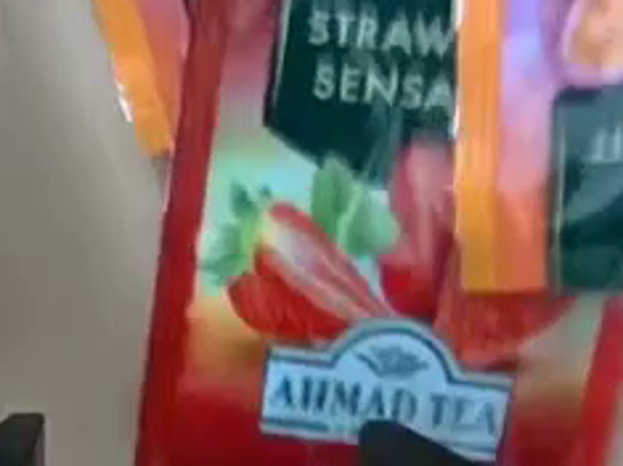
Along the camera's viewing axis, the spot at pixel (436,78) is 11.6 cm out.
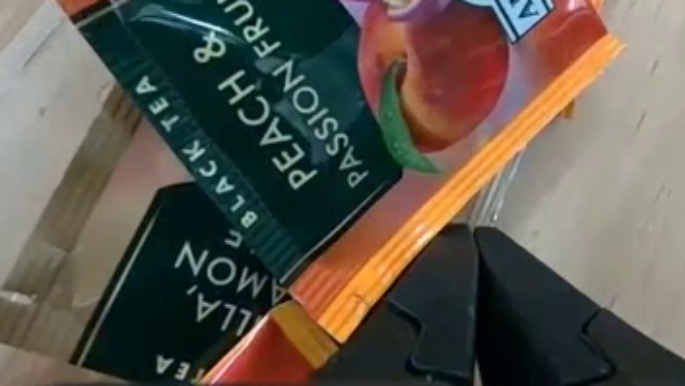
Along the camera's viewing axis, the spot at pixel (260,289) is 9.7 cm out.
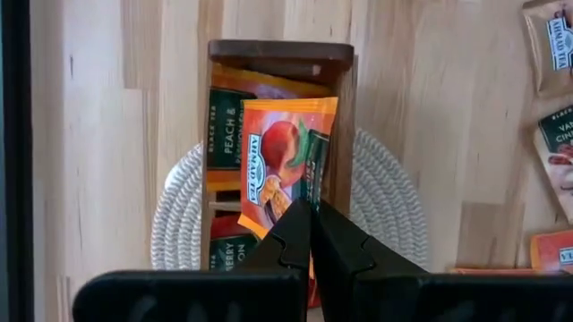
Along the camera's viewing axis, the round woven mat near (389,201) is 20.2 cm out.
